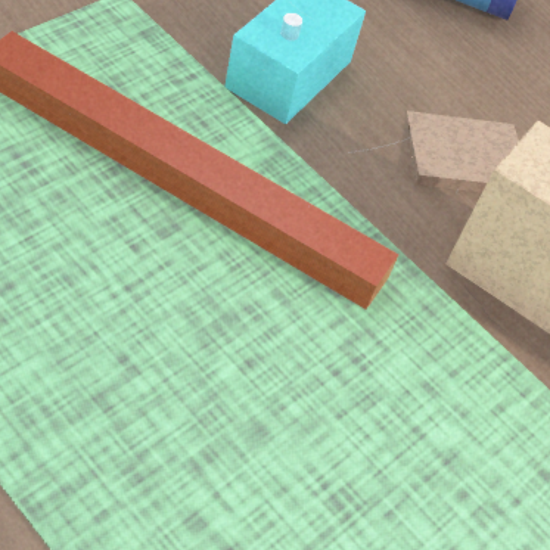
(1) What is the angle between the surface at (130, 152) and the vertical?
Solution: 1 degree
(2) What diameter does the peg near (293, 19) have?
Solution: 0.4 inches
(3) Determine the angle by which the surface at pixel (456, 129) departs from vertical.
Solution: 82 degrees
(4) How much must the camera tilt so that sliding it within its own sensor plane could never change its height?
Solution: 38 degrees
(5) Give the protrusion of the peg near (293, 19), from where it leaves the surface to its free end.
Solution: 0.4 inches
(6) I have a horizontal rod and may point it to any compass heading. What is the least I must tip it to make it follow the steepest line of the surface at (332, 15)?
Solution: 0 degrees
